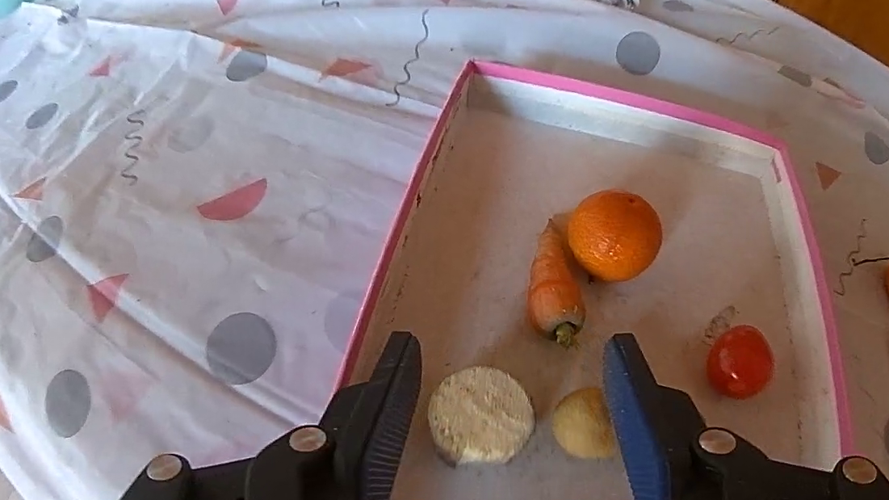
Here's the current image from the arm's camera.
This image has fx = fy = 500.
Prompt: For someone being photographed and looking back at this camera, is the orange fruit @ (614, 228) on their right or left?
Response: left

Prompt: Would pulling the orange fruit @ (614, 228) to the left bring it closer to the centre of the photo?
Response: yes

